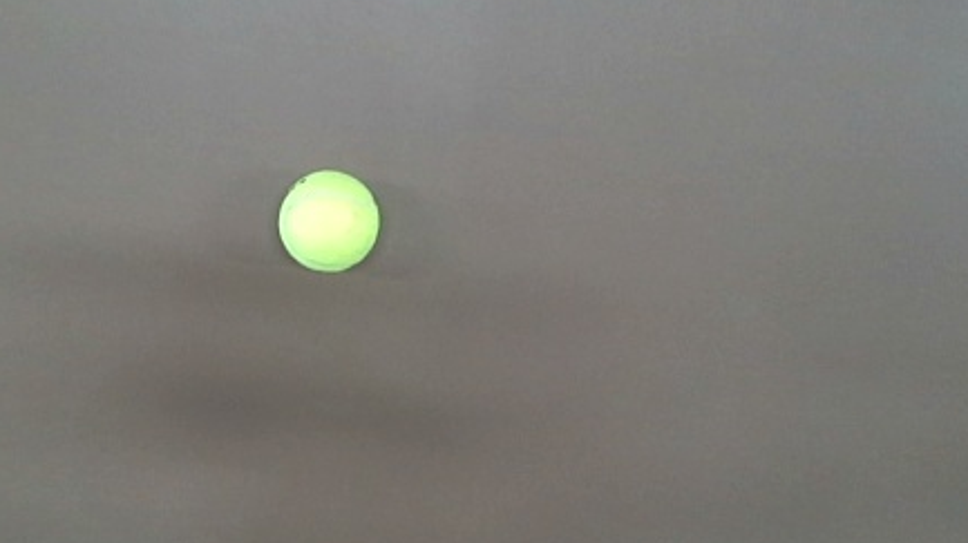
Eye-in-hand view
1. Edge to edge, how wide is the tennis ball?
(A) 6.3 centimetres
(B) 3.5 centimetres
A
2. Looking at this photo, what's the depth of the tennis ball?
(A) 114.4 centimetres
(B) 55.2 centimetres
B
